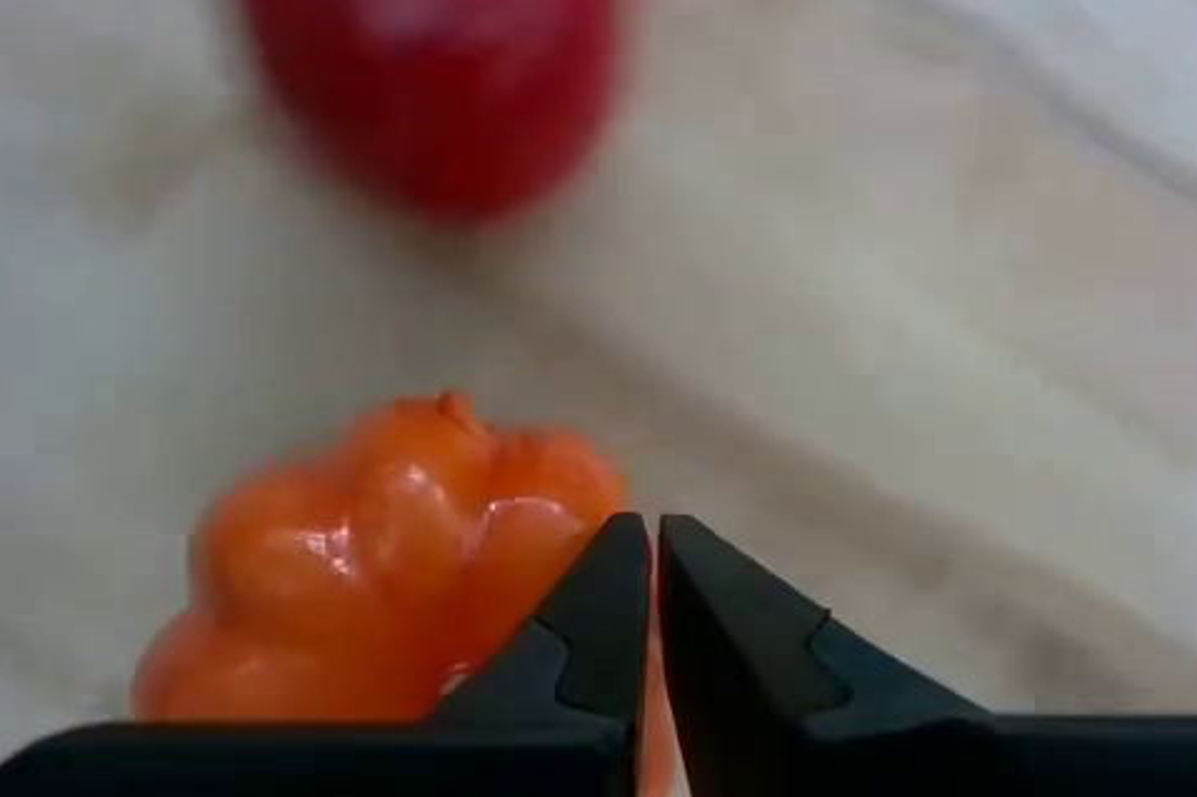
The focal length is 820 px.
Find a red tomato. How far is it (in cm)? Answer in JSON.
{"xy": [436, 73], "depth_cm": 12.0}
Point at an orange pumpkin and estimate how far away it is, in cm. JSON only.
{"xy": [381, 553], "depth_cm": 11.5}
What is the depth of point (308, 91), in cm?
12.4
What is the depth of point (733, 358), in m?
0.17
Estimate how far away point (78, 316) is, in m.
0.16
